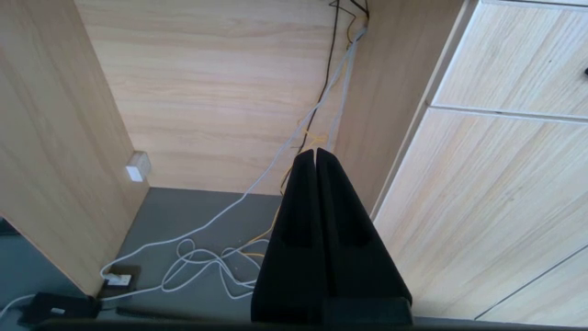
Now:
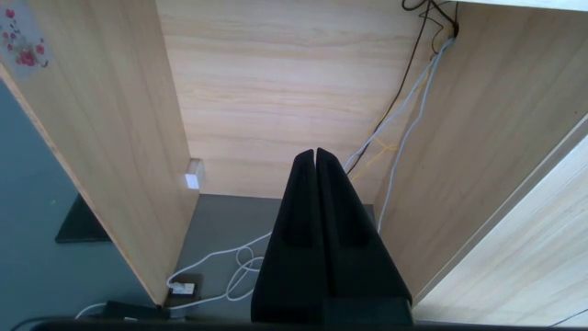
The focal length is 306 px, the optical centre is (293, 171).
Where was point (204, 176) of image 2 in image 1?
[150, 168]
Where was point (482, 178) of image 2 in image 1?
[375, 165]
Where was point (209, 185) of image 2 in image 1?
[156, 177]
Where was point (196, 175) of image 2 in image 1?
[137, 167]
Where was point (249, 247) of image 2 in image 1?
[190, 239]
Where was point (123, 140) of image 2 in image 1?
[27, 126]
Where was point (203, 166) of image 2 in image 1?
[148, 159]
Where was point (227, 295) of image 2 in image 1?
[162, 286]
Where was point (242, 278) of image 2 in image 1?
[179, 269]
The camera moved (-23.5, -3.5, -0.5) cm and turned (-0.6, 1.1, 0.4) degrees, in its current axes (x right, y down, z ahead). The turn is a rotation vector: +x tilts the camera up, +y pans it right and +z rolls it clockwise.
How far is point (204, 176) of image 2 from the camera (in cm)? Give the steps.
In image 1: (150, 168)
Lens distortion: small
With the camera's turn undone = (150, 168) rotated by (0.6, -1.1, -0.4) degrees = (143, 166)
Parallax in x = 143 - 204 = -61 px
Pixels from centre = 143 - 293 = -150 px
Depth = (focal length · move right - pixels from centre · move ahead) / parallax = (306 · (-23.5) - (-150) · (-0.5)) / (-61) = (-7191 - 75) / (-61) = -7266 / (-61) = 119.1 cm
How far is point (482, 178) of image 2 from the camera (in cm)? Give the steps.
In image 1: (375, 165)
Lens distortion: small
With the camera's turn undone = (375, 165) rotated by (0.6, -1.1, -0.4) degrees = (369, 161)
Parallax in x = 369 - 482 = -113 px
Pixels from centre = 369 - 293 = 76 px
Depth = (focal length · move right - pixels from centre · move ahead) / parallax = (306 · (-23.5) - 76 · (-0.5)) / (-113) = (-7191 - (-38)) / (-113) = -7153 / (-113) = 63.3 cm
